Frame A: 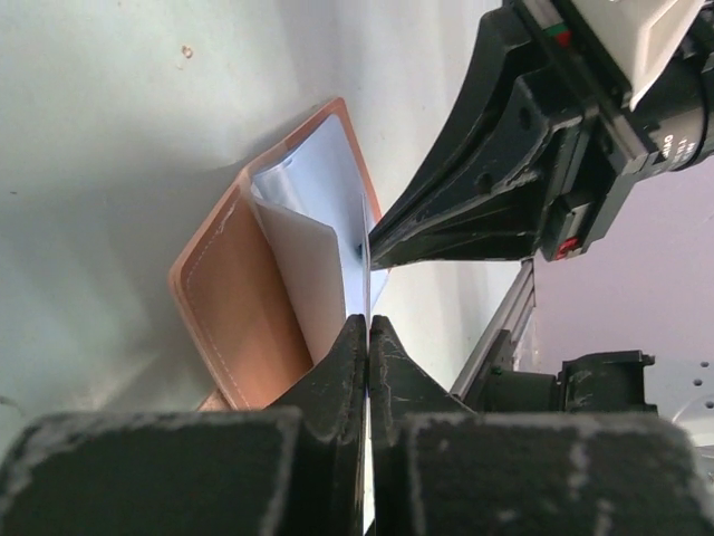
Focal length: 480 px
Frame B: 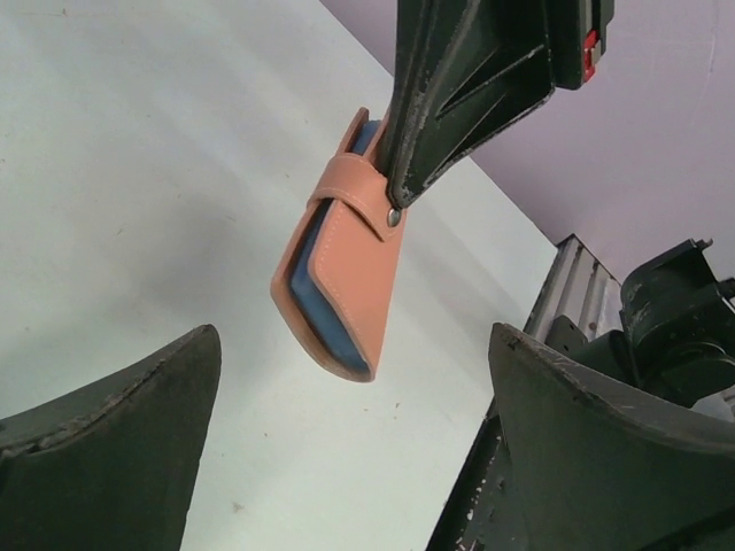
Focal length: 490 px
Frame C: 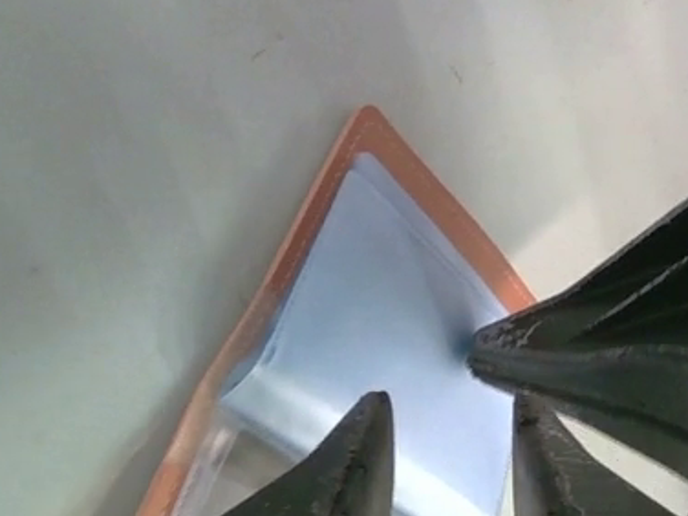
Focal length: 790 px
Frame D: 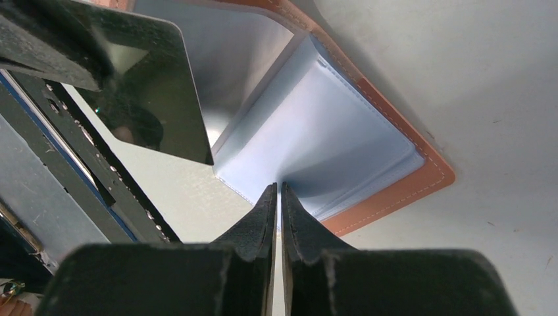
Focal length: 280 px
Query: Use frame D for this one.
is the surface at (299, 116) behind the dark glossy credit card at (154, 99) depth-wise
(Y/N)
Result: Y
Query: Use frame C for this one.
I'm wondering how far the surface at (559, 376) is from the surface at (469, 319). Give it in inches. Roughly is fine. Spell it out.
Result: two inches
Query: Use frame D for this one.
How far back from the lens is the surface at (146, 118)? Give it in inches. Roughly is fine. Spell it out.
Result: four inches
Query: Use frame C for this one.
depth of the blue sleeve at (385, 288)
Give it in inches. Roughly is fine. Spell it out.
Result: eight inches
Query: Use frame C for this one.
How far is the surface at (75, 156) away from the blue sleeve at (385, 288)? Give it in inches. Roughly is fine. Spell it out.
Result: three inches
